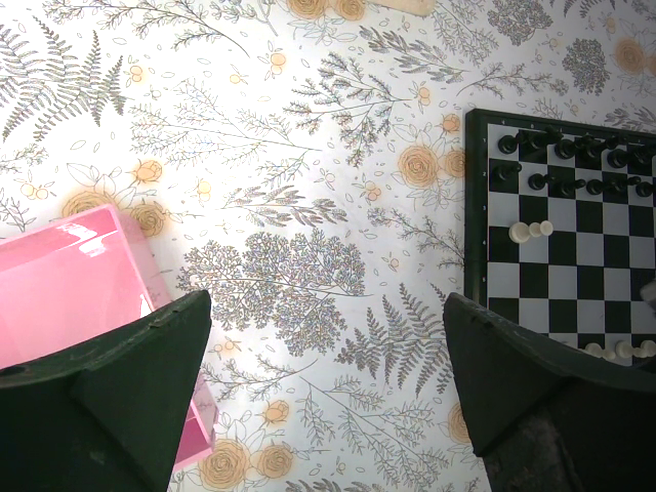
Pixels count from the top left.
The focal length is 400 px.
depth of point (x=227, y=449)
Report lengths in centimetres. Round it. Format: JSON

{"result_cm": 32}

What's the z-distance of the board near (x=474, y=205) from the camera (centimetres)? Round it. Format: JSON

{"result_cm": 36}

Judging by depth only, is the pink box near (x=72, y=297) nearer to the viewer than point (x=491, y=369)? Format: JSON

{"result": false}

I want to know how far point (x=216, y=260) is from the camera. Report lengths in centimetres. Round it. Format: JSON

{"result_cm": 32}

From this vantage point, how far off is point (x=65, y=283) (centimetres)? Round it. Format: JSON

{"result_cm": 30}

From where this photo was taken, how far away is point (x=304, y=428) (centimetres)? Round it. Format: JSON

{"result_cm": 33}

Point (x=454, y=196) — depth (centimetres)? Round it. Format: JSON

{"result_cm": 37}

